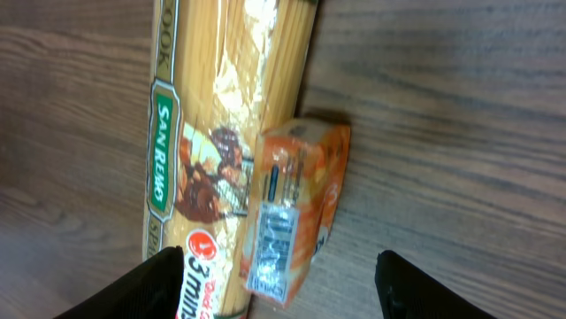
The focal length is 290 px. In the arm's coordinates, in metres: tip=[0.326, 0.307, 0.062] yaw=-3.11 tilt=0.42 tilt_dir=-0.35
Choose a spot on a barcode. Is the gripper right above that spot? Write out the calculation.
Barcode: pixel (270, 276)
Where the gripper would land: (297, 237)
Error right in the image ≈ -0.011 m
Error up in the image ≈ -0.019 m
Image right, in the arm's axes = (cos(yaw), sin(yaw)) = (cos(-3.11), sin(-3.11)) = (-1.000, -0.032)
Image up, in the arm's axes = (-sin(yaw), cos(yaw)) = (0.032, -1.000)
Move = error right × image right + error up × image up = -0.011 × (-1.000, -0.032) + (-0.019) × (0.032, -1.000) = (0.010, 0.019) m
Goal = tip + move = (0.326, 0.307) + (0.010, 0.019) = (0.336, 0.326) m
Distance to move = √(0.010² + 0.019²) = 0.021 m
Lined up (within 0.02 m)? 0.021 ≥ 0.02, so no
